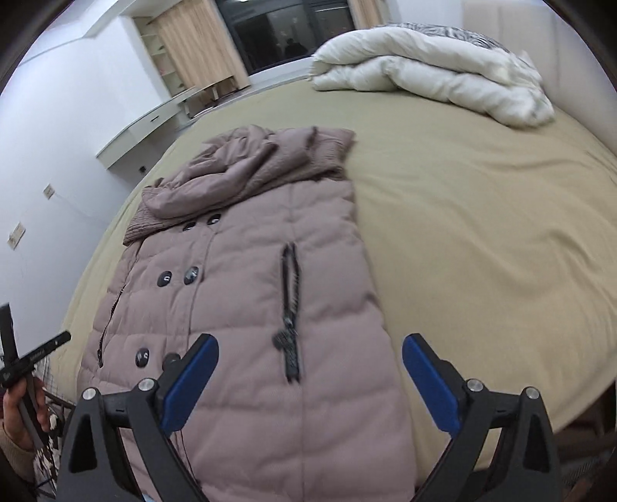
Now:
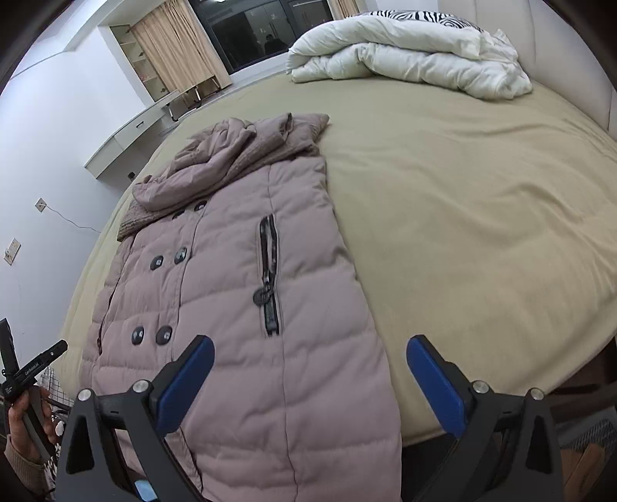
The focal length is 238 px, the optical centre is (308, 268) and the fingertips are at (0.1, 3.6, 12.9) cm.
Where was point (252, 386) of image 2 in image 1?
[269, 433]
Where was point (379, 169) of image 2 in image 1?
[411, 203]
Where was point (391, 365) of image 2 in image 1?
[412, 421]
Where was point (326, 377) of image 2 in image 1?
[348, 432]
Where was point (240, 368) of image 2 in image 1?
[257, 414]
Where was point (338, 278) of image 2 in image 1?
[366, 328]
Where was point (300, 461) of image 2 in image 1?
out of view
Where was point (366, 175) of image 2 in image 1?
[398, 209]
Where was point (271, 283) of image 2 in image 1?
[292, 325]
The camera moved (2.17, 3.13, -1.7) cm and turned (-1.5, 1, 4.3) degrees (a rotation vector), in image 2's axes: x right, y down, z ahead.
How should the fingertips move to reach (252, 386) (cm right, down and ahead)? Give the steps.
Match in image 1: (269, 433)
Lens distortion: too large to triangulate
Depth ≈ 17.1 cm
Right of the camera ≈ -4.5 cm
Down from the camera ≈ 9.5 cm
Offset = (right, down, depth) - fingertips = (-4.5, 9.5, 17.1) - (0.1, 3.6, 12.9) = (-4.6, 5.9, 4.2) cm
Between the fingers? no
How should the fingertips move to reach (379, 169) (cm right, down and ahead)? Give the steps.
Match in image 1: (411, 203)
Lens distortion: too large to triangulate
Depth ≈ 28.5 cm
Right of the camera ≈ 9.4 cm
Down from the camera ≈ -13.0 cm
Offset = (right, down, depth) - fingertips = (9.4, -13.0, 28.5) - (0.1, 3.6, 12.9) = (9.3, -16.6, 15.6) cm
Between the fingers? no
